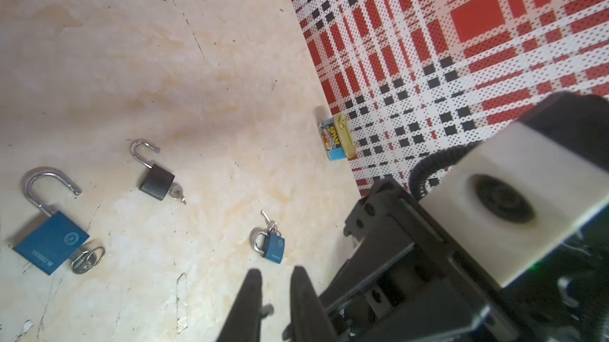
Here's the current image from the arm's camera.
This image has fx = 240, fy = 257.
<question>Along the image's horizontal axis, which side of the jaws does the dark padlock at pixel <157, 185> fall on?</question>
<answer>Left.</answer>
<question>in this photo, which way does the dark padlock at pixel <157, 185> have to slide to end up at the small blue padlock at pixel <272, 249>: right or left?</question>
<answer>Right.</answer>
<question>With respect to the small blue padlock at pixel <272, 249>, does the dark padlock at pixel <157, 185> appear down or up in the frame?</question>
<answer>Up.</answer>
